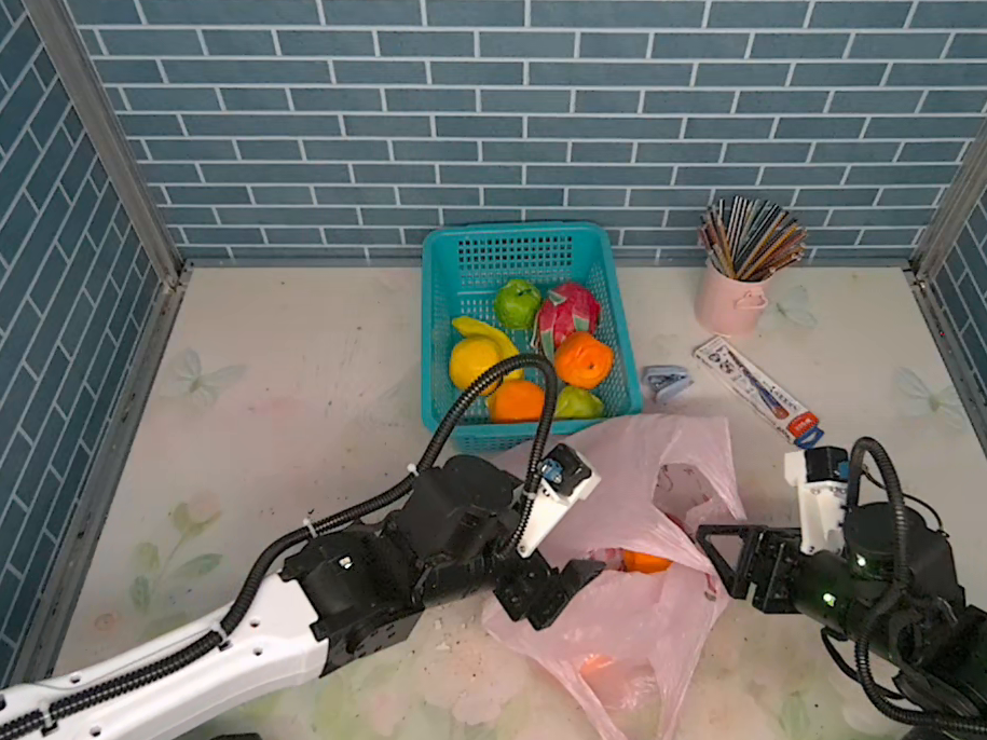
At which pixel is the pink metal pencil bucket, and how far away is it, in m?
(727, 306), 1.101 m
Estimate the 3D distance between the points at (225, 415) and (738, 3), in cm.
83.5
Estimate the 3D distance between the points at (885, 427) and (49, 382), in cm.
106.5
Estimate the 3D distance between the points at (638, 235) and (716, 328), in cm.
19.1
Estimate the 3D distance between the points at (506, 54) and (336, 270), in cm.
45.0
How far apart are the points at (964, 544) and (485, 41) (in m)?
0.836
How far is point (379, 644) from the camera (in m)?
0.557
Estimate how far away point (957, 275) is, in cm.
121.1
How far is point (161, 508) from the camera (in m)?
0.971
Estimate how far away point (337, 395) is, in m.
1.077
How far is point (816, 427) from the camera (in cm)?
104.8
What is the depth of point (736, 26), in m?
0.967
